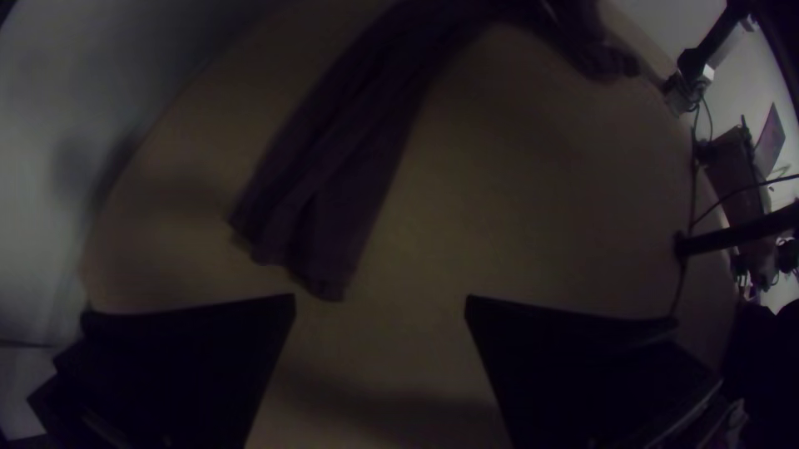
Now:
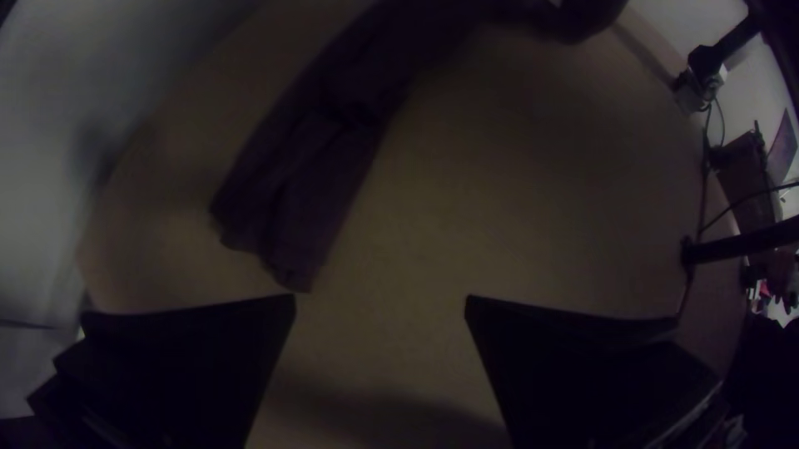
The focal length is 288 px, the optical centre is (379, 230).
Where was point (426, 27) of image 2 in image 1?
[434, 36]
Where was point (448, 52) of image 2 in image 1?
[457, 62]
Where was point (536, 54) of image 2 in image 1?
[537, 61]
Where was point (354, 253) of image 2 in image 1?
[384, 260]
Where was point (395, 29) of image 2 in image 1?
[405, 38]
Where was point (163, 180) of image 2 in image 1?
[174, 194]
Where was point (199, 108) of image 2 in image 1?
[208, 118]
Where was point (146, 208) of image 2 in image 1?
[156, 223]
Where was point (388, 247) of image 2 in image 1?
[415, 253]
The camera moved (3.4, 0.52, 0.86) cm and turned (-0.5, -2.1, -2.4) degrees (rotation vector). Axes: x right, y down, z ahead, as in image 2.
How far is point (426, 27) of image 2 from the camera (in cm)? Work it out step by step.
Same point in image 1: (434, 36)
Lens distortion: too large to triangulate
Depth by eye ≈ 29.5 cm
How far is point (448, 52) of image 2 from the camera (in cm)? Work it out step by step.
Same point in image 1: (457, 62)
Lens distortion: too large to triangulate
Depth by eye ≈ 29.0 cm
